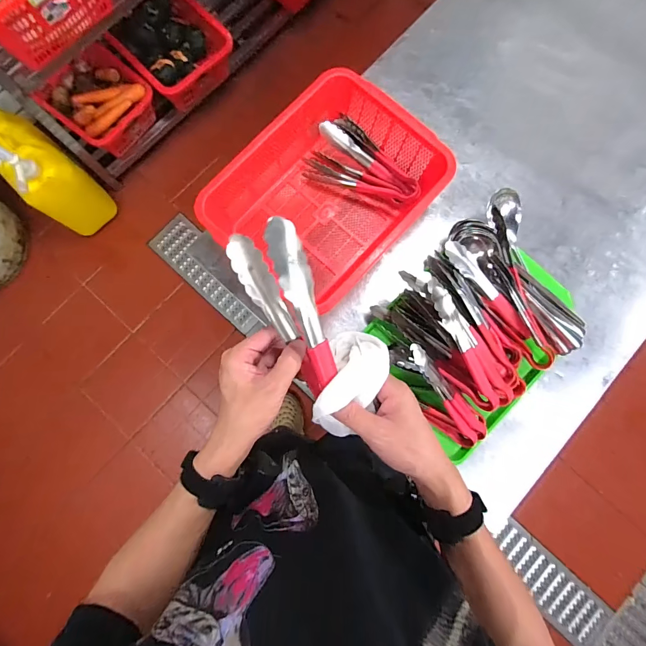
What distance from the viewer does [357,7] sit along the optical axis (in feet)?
5.40

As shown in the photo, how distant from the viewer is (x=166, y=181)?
1.53 m

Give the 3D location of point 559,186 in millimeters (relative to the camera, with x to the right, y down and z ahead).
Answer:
(485, -281, 741)

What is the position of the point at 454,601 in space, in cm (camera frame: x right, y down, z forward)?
(11.4, 24.1, 31.1)

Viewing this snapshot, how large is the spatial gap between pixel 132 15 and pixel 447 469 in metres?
1.75

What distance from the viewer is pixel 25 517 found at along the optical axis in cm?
183.1

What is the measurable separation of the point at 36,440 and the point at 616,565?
279.4 centimetres

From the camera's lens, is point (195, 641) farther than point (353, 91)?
No

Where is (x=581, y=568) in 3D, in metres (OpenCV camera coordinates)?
(1.101, 1.045, 1.536)

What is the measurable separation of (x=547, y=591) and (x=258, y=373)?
1.87 metres

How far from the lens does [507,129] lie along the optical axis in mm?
755

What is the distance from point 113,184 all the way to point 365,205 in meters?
1.22

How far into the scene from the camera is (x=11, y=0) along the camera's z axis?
2.712 ft

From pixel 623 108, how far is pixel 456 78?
0.40 meters

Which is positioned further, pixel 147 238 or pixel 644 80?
pixel 147 238

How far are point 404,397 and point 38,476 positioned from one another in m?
2.29

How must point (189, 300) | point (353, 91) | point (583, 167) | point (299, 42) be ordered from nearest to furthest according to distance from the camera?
point (353, 91), point (583, 167), point (189, 300), point (299, 42)

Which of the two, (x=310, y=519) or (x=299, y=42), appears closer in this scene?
(x=310, y=519)

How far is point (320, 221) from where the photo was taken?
0.72 m

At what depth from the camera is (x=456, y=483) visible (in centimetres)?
35.0

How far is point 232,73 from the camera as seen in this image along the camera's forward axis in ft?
5.38

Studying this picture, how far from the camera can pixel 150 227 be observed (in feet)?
5.07

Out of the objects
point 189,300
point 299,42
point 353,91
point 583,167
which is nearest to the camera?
point 353,91
